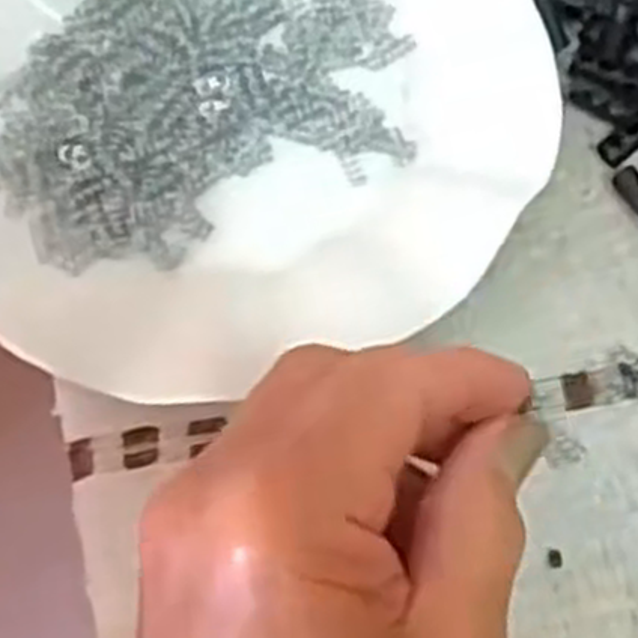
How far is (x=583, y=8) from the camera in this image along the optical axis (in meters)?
0.342

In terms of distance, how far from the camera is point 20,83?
35.3 centimetres

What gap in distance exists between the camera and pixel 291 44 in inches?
13.90

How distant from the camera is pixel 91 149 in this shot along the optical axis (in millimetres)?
343

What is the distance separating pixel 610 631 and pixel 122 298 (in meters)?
0.160

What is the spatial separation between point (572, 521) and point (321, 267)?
9.9 cm

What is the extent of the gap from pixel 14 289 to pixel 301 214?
0.268 ft

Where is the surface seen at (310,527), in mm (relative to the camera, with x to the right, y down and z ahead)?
(-1, 37, 213)

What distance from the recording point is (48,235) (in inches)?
13.31

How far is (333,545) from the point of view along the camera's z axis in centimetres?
21.4

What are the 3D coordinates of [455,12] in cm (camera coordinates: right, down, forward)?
(4.1, -9.3, 34.4)

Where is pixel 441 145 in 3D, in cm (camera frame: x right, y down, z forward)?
(3.6, -5.1, 33.7)

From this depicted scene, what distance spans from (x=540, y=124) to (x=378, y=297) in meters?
0.068

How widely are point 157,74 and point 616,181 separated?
140mm

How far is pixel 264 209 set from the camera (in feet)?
1.126

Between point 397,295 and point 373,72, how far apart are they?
7.7cm

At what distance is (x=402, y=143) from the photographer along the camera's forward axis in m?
0.341

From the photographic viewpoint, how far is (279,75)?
1.150 feet
